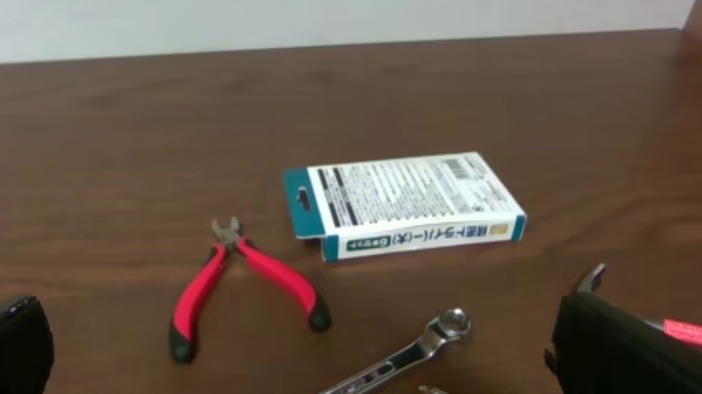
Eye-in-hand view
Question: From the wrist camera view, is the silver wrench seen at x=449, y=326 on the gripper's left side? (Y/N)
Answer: N

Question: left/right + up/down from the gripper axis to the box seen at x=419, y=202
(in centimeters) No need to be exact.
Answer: It's 8 centimeters right and 11 centimeters down.

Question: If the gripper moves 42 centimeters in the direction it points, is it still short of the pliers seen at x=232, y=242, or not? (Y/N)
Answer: N

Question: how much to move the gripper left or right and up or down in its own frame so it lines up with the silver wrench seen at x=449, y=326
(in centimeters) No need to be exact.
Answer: Go 8 centimeters right and 14 centimeters down.

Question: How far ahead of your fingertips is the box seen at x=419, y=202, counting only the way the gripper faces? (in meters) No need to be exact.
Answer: About 0.23 meters.

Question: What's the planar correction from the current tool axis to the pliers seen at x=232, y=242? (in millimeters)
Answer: You'd move 39 millimeters left and 129 millimeters down.

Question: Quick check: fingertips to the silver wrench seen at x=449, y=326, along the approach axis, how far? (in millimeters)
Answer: I'd say 150 millimeters.

